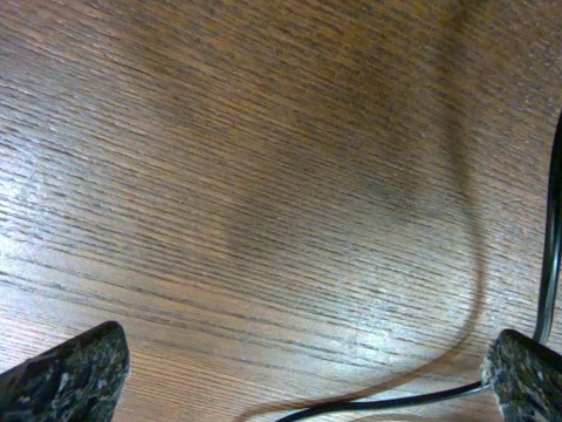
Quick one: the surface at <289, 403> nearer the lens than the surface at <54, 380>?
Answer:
no
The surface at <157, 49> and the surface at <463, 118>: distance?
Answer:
My estimate is 0.078 meters.
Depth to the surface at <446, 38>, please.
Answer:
I'd say 0.087 meters.
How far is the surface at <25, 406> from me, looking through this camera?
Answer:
Somewhere near 0.065 meters.
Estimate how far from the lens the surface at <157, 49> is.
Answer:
About 0.093 meters.
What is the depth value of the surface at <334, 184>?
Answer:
Depth: 0.106 meters.
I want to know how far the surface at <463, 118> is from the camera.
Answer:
It's about 0.095 meters away.
